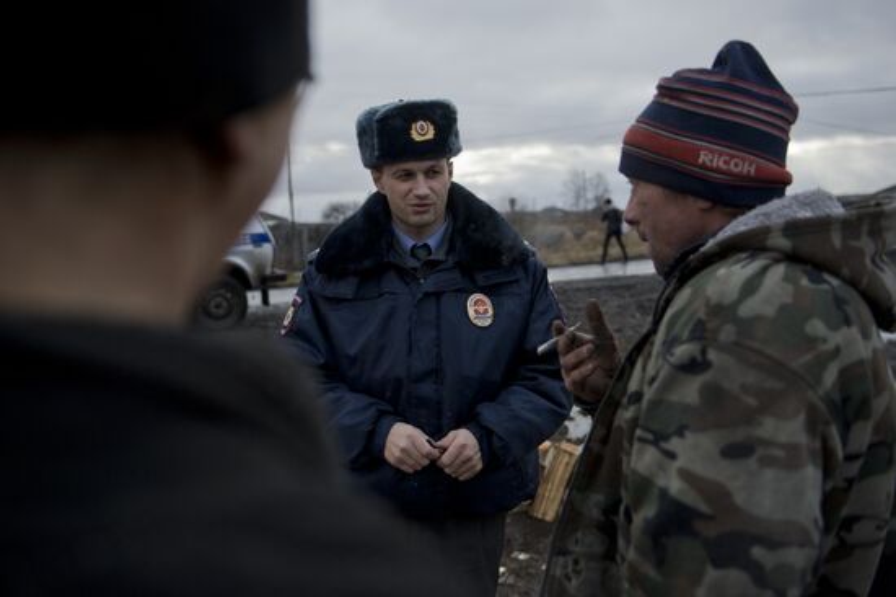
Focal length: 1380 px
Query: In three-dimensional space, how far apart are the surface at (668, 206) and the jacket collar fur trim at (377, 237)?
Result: approx. 2.8 ft
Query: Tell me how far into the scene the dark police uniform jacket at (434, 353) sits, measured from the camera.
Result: approx. 9.8 ft
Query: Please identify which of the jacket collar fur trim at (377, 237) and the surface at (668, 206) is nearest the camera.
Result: the surface at (668, 206)
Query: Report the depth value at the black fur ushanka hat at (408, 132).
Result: approx. 10.2 ft
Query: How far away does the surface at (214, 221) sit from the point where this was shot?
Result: approx. 5.0 ft
